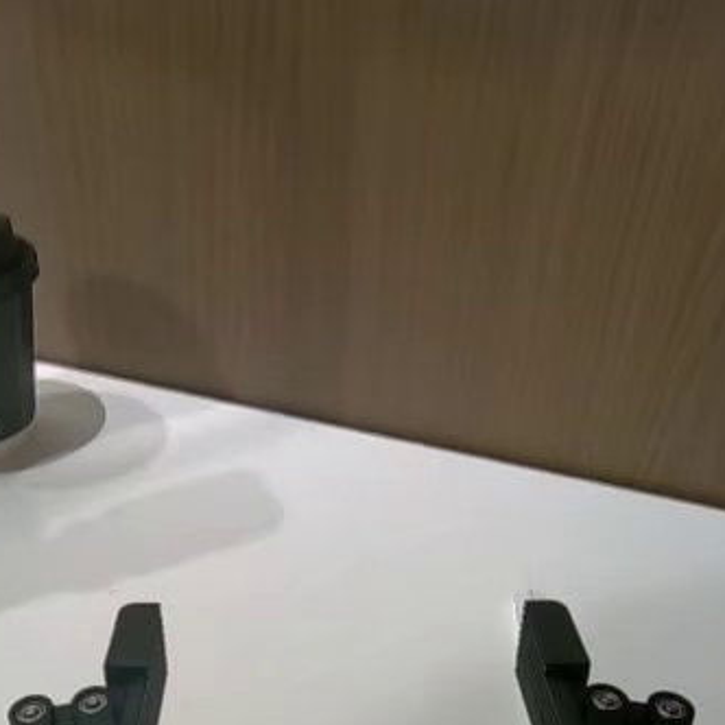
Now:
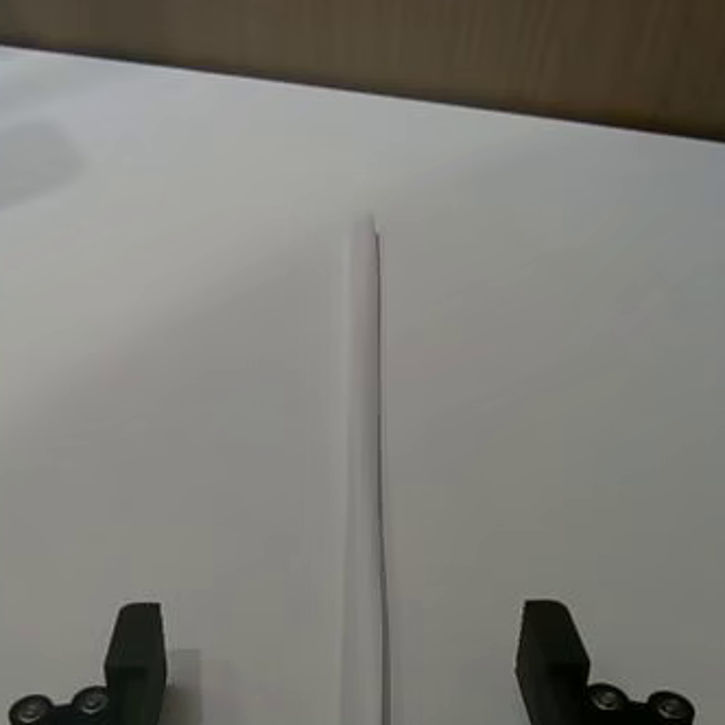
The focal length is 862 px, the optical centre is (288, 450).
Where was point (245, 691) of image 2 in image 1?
out of view
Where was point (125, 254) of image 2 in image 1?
[329, 593]
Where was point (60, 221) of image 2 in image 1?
[271, 560]
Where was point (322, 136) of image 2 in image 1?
[474, 496]
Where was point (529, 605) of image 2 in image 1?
on the gripper
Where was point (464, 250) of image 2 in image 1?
[607, 607]
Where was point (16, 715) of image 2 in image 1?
on the gripper
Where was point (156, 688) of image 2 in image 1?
on the gripper
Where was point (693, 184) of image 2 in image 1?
out of view
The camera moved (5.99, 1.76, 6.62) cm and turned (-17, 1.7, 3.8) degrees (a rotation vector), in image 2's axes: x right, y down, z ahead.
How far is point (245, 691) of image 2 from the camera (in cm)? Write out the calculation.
Same point in image 1: out of view, so can't triangulate
Estimated depth: about 18.0 cm
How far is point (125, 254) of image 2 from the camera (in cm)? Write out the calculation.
Same point in image 1: (329, 593)
Lens distortion: small
With the camera's turn undone = (329, 593) rotated by (17, -1.7, -3.8) degrees = (304, 333)
Disparity in x = 304 - 125 = 179 px
Pixels from centre = 304 - 288 = 16 px
Depth = (focal length * move right - pixels from centre * move ahead) / disparity = (862 * 5.99 - 16 * 6.62) / 179 = (5163.38 - 105.92) / 179 = 5057.46 / 179 = 28.3 cm
